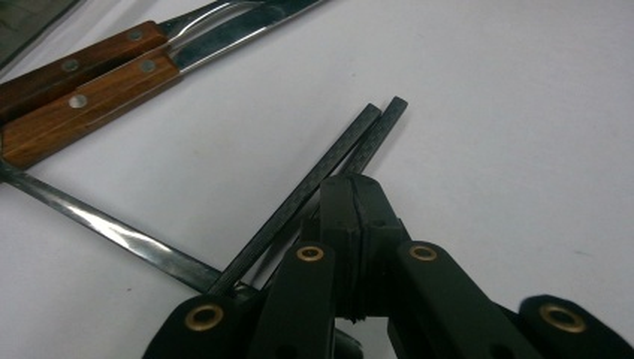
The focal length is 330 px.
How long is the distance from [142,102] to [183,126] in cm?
2.0

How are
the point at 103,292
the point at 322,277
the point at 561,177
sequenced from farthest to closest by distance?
the point at 561,177 > the point at 103,292 > the point at 322,277

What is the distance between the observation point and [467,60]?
14.6cm

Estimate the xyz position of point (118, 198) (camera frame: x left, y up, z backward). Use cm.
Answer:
(7.0, -0.7, -11.4)

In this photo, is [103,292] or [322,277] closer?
[322,277]

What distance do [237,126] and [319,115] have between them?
0.108 feet

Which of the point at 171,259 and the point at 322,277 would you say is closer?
the point at 322,277

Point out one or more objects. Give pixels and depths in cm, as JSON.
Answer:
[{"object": "black chopsticks", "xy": [359, 138], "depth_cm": 12.5}]

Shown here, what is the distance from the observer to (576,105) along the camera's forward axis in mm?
137

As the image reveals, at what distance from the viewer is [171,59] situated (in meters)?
0.132

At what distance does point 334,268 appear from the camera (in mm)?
65

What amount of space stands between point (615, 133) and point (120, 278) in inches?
7.64

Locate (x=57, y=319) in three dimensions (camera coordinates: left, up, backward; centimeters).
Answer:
(7.9, -4.3, -9.8)

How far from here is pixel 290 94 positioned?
135 millimetres

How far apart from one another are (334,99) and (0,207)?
0.126m

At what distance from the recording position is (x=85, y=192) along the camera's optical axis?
0.376ft

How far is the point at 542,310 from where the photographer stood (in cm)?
5.5

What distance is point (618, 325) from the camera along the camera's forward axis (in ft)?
0.337
